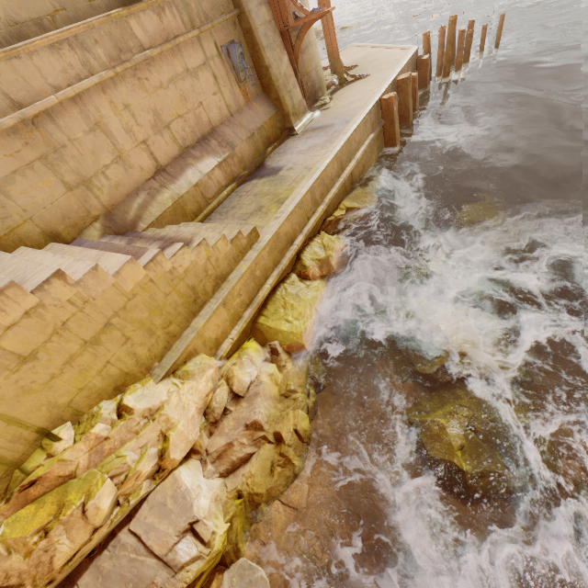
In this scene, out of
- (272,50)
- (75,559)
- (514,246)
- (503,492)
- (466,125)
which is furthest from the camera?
(466,125)

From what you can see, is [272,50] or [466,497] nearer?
[466,497]

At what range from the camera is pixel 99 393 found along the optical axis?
373cm

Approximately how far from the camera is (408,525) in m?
3.63

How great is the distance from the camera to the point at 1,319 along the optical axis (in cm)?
285

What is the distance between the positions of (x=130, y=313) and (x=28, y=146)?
3499mm

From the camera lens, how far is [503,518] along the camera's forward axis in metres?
3.47

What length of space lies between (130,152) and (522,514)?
8576mm

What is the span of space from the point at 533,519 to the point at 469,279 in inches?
149

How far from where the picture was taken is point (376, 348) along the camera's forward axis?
5684 millimetres

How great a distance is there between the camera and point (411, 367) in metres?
5.08

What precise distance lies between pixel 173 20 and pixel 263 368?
757 centimetres

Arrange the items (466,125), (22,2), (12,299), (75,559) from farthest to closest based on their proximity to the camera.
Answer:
(466,125) → (22,2) → (75,559) → (12,299)

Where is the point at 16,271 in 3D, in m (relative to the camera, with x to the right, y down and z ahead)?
(-3.30, -0.27, 3.51)

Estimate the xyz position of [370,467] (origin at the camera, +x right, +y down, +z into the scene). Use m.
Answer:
(1.08, 2.43, 4.12)

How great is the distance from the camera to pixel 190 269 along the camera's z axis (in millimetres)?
4574

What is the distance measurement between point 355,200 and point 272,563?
763 centimetres

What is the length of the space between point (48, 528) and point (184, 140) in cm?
724

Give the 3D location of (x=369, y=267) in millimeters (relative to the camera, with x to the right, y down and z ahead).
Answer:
(1999, -691, 7754)

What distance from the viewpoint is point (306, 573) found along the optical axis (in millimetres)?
3543

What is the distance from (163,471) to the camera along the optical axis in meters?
3.88

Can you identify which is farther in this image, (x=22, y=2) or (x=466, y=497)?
(x=22, y=2)

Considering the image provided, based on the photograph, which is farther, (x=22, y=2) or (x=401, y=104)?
(x=401, y=104)
